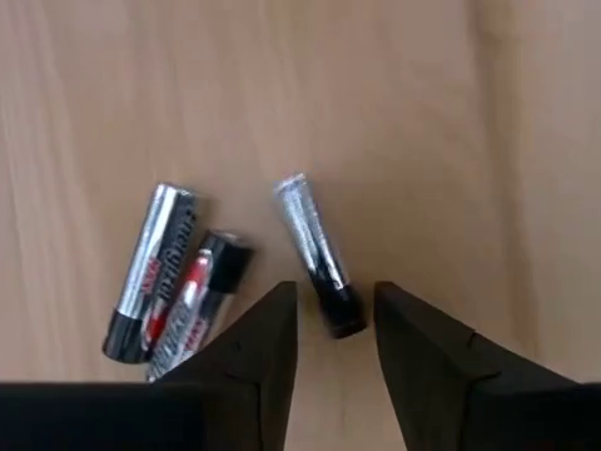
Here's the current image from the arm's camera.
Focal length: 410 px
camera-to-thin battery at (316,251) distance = 10.6 cm.
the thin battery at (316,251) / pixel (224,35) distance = 6.5 cm.
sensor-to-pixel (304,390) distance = 11.1 cm.
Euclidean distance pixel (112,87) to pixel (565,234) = 13.0 cm.
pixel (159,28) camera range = 11.6 cm.
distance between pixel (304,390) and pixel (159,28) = 11.0 cm.
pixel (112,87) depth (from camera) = 11.9 cm.
